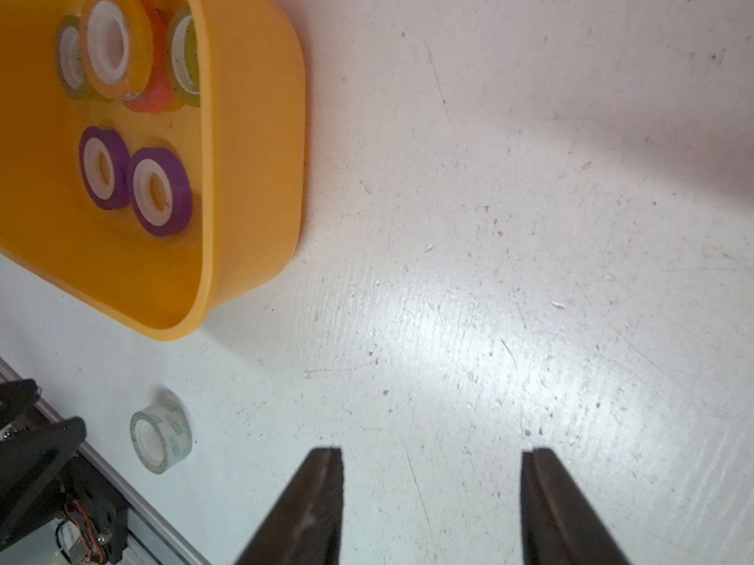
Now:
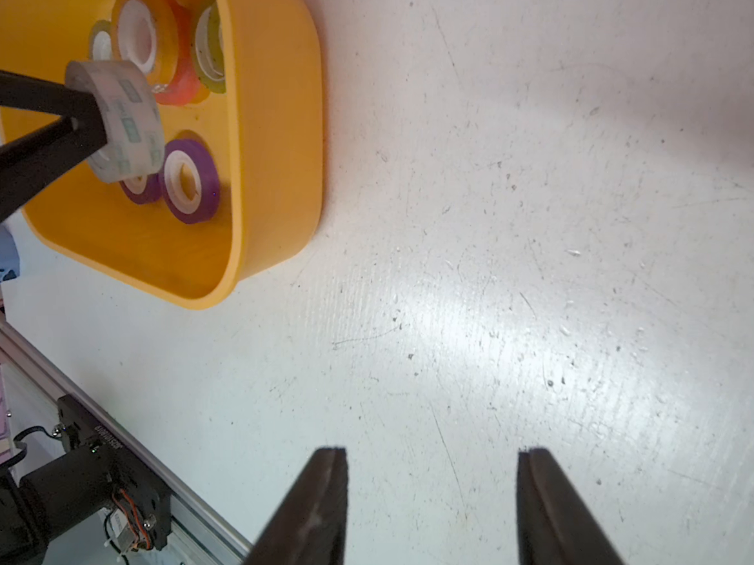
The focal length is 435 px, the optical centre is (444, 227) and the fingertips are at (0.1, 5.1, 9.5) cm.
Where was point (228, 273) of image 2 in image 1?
[196, 309]
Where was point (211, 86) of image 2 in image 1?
[186, 99]
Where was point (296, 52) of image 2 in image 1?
[278, 72]
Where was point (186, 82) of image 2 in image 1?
[160, 91]
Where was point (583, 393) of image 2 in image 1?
[560, 446]
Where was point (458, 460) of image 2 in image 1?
[430, 500]
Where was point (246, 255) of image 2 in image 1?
[215, 290]
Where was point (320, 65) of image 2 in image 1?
[304, 86]
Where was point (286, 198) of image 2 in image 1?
[261, 224]
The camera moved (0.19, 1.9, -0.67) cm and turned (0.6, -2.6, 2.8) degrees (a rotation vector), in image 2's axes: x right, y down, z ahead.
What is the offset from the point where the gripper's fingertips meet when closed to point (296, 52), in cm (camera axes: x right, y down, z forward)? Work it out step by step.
Match in image 1: (278, 72)
Lens distortion: small
With the camera's turn undone = (278, 72) rotated by (-0.6, 2.6, -2.8) degrees = (294, 87)
Parallax in y = 87 - 52 = 35 px
Pixels from centre = 87 - 227 = -140 px
Depth = (focal length * move down - pixels from centre * move ahead) / parallax = (435 * 1.9 - (-140) * (-0.67)) / 35 = (826.5 - 93.8) / 35 = 732.7 / 35 = 20.9 cm
Right of the camera: about -7.1 cm
Down from the camera: about -7.8 cm
From the fingertips = (right, down, depth) - fingertips = (-7.1, -7.8, 20.9) - (0.1, 5.1, 9.5) = (-7.2, -12.9, 11.4) cm
Between the fingers? no
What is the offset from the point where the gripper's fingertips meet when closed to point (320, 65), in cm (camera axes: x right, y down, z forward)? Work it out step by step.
Match in image 1: (304, 86)
Lens distortion: small
With the camera's turn undone = (304, 86) rotated by (-0.6, 2.6, -2.8) degrees = (319, 99)
Parallax in y = 99 - 65 = 34 px
Pixels from centre = 99 - 227 = -128 px
Depth = (focal length * move down - pixels from centre * move ahead) / parallax = (435 * 1.9 - (-128) * (-0.67)) / 34 = (826.5 - 85.76) / 34 = 740.74 / 34 = 21.8 cm
Right of the camera: about -6.2 cm
Down from the camera: about -7.6 cm
From the fingertips = (right, down, depth) - fingertips = (-6.2, -7.6, 21.8) - (0.1, 5.1, 9.5) = (-6.3, -12.7, 12.3) cm
Between the fingers? no
